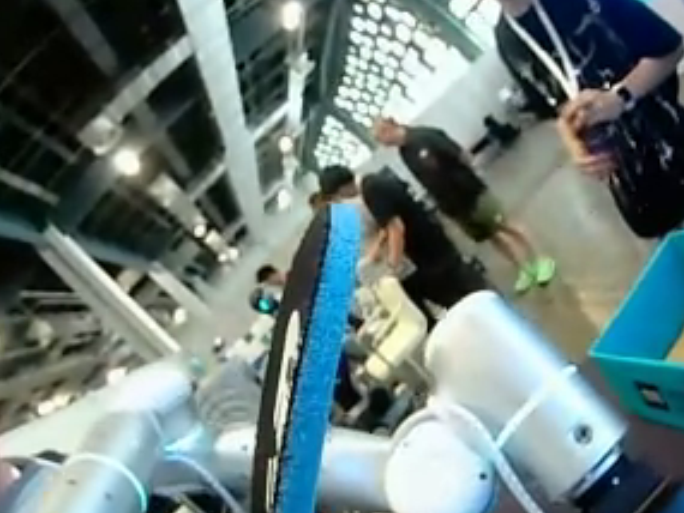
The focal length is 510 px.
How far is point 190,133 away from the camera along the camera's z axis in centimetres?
714.5

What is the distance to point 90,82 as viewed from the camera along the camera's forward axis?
5.193 meters

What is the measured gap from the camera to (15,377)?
5712mm

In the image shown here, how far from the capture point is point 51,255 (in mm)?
5759

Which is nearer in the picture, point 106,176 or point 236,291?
point 106,176

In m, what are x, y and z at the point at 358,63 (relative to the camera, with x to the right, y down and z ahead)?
(0.297, -2.883, 7.129)

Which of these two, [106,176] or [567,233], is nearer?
[567,233]

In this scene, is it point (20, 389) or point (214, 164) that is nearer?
point (20, 389)

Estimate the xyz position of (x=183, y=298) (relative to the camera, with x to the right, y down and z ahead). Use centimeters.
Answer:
(-233.4, 57.8, 722.6)

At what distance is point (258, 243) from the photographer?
7560mm

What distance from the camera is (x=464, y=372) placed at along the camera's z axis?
409 millimetres

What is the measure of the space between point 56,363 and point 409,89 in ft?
20.726

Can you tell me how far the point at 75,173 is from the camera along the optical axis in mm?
6016

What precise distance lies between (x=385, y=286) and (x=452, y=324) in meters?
2.564

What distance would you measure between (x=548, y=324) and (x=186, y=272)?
19.253 ft

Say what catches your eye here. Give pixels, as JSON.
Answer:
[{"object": "insole", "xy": [291, 430]}]

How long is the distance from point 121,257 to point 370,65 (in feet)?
15.033

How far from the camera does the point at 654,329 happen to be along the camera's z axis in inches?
29.37
